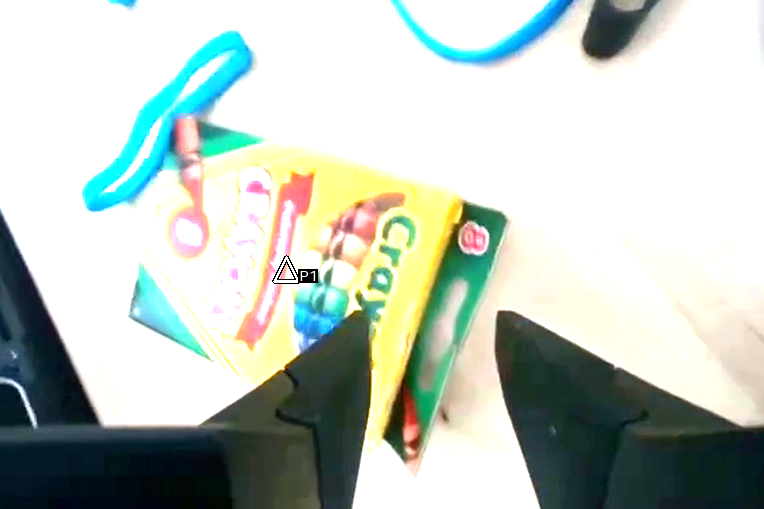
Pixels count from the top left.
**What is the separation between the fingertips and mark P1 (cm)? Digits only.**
4.9

